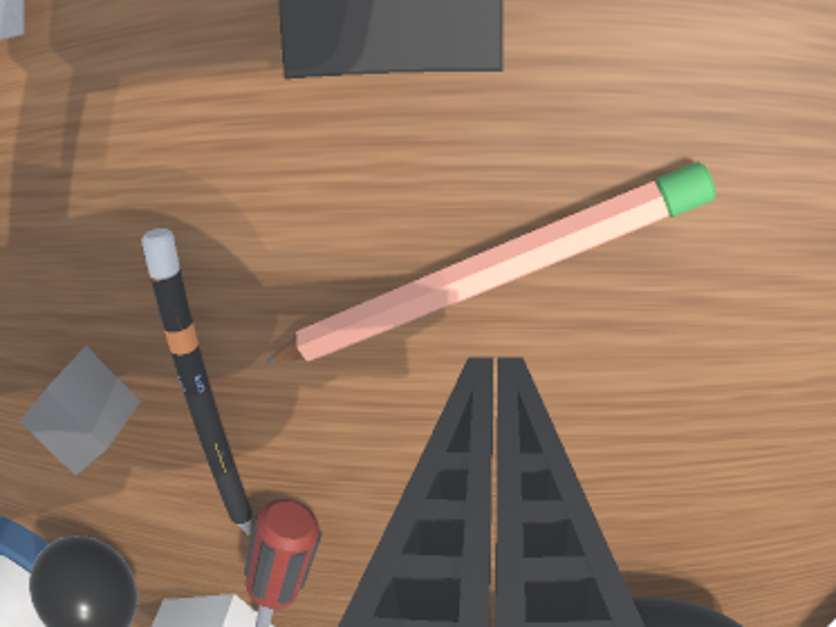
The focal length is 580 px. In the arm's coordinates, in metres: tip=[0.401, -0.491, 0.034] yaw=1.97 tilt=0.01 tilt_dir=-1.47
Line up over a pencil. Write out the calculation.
Pencil: at (505, 263)
Where the gripper would land: (497, 281)
Offset right in the image ~ 0.002 m
Offset up in the image ~ 0.010 m
Image right, in the arm's axes = (cos(yaw), sin(yaw)) = (cos(1.97), sin(1.97)) = (-0.389, 0.921)
Image up, in the arm's axes = (-sin(yaw), cos(yaw)) = (-0.921, -0.389)
Move = offset right * image right + offset up * image up = 0.002 * (-0.389, 0.921) + 0.010 * (-0.921, -0.389) = (-0.010, -0.002) m
Goal = tip + move = (0.401, -0.491) + (-0.010, -0.002) = (0.391, -0.493) m
Distance to move = sqrt((-0.010)**2 + (-0.002)**2) = 0.010 m
Already lined up (within 0.02 m)? 0.010 < 0.02, so yes
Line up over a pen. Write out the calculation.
Pen: at (193, 370)
Where the gripper would land: (497, 281)
Offset right in the image ~ -0.091 m
Offset up in the image ~ -0.027 m
Image right, in the arm's axes = (cos(yaw), sin(yaw)) = (cos(1.97), sin(1.97)) = (-0.389, 0.921)
Image up, in the arm's axes = (-sin(yaw), cos(yaw)) = (-0.921, -0.389)
Move = offset right * image right + offset up * image up = -0.091 * (-0.389, 0.921) + (-0.027) * (-0.921, -0.389) = (0.060, -0.073) m
Goal = tip + move = (0.401, -0.491) + (0.060, -0.073) = (0.461, -0.564) m
Distance to move = sqrt(0.060**2 + (-0.073)**2) = 0.094 m
Already lined up (within 0.02 m)? 0.094 >= 0.02, so no
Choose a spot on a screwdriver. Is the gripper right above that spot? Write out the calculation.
Screwdriver: at (279, 556)
Where the gripper would land: (497, 281)
Offset right in the image ~ -0.074 m
Offset up in the image ~ -0.095 m
Image right, in the arm's axes = (cos(yaw), sin(yaw)) = (cos(1.97), sin(1.97)) = (-0.389, 0.921)
Image up, in the arm's axes = (-sin(yaw), cos(yaw)) = (-0.921, -0.389)
Move = offset right * image right + offset up * image up = -0.074 * (-0.389, 0.921) + (-0.095) * (-0.921, -0.389) = (0.116, -0.031) m
Goal = tip + move = (0.401, -0.491) + (0.116, -0.031) = (0.517, -0.522) m
Distance to move = sqrt(0.116**2 + (-0.031)**2) = 0.120 m
Lined up (within 0.02 m)? 0.120 >= 0.02, so no
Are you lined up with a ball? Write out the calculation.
Ball: at (84, 592)
Where the gripper would land: (497, 281)
Offset right in the image ~ -0.175 m
Offset up in the image ~ -0.134 m
Image right, in the arm's axes = (cos(yaw), sin(yaw)) = (cos(1.97), sin(1.97)) = (-0.389, 0.921)
Image up, in the arm's axes = (-sin(yaw), cos(yaw)) = (-0.921, -0.389)
Move = offset right * image right + offset up * image up = -0.175 * (-0.389, 0.921) + (-0.134) * (-0.921, -0.389) = (0.191, -0.109) m
Goal = tip + move = (0.401, -0.491) + (0.191, -0.109) = (0.592, -0.600) m
Distance to move = sqrt(0.191**2 + (-0.109)**2) = 0.220 m
Lined up (within 0.02 m)? 0.220 >= 0.02, so no
